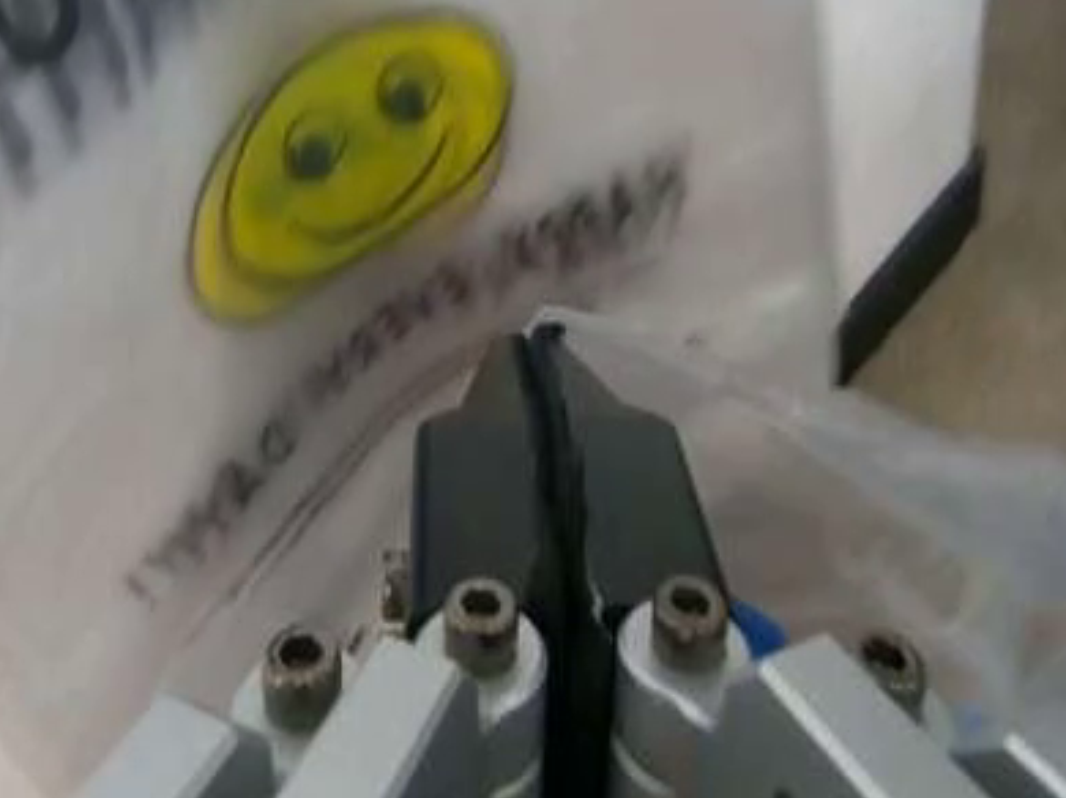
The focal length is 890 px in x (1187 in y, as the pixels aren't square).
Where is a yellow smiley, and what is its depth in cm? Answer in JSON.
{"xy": [381, 129], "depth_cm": 30.6}
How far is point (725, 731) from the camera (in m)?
0.082
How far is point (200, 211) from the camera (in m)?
0.282
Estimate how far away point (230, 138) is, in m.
0.284
